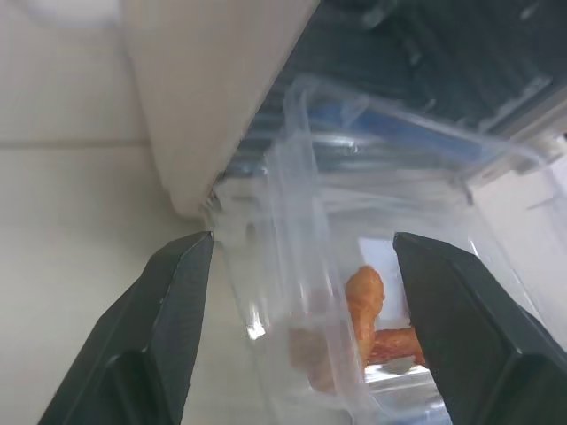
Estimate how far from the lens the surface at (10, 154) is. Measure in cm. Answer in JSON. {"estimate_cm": 16.6}
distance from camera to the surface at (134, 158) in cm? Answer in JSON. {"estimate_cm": 18.8}
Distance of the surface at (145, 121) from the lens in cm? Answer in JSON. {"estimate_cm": 20.1}
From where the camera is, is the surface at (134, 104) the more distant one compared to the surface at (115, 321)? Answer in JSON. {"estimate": true}
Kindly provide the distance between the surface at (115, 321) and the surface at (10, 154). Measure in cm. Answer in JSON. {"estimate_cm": 15.4}
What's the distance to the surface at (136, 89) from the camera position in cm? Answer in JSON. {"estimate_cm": 20.9}
